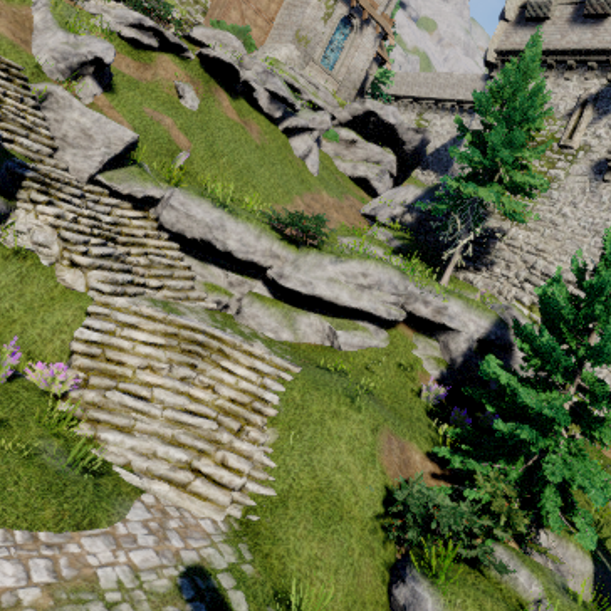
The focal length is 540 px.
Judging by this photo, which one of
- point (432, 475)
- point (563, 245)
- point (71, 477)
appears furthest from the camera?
point (563, 245)

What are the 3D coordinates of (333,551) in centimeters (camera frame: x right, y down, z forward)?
(51, 385, 886)

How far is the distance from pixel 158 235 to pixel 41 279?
3.92 meters

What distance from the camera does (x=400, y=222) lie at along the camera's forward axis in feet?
80.9

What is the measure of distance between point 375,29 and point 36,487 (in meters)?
35.6

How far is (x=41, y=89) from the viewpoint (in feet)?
49.2

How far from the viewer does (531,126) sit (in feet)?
59.1

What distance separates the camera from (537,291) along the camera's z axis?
36.5ft

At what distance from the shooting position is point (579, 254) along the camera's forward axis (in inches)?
443

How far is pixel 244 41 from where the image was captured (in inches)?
931

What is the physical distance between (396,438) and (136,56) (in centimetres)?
1653

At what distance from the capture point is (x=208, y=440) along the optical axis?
9976 mm

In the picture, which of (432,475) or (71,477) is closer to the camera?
(71,477)

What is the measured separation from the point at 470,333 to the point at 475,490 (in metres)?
6.01

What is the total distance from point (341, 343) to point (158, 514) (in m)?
6.87

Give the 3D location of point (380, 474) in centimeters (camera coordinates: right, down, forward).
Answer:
(146, 313, 1024)

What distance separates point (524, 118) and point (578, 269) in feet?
29.9

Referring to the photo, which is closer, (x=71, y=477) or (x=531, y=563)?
(x=71, y=477)

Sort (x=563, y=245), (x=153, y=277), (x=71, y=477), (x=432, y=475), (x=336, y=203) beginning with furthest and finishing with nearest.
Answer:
(x=336, y=203) > (x=563, y=245) > (x=153, y=277) > (x=432, y=475) > (x=71, y=477)

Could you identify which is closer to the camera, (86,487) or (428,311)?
(86,487)

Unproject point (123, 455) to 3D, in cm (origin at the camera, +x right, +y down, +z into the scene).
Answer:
(-276, 231, 925)

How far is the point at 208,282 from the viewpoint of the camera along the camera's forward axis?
15.1 meters

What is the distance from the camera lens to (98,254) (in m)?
12.2
